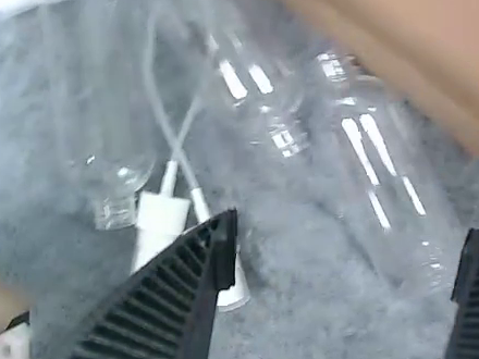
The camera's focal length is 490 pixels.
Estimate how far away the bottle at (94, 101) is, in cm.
24.8
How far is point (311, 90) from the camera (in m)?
0.24
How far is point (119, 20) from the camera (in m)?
0.25
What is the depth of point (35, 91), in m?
0.25
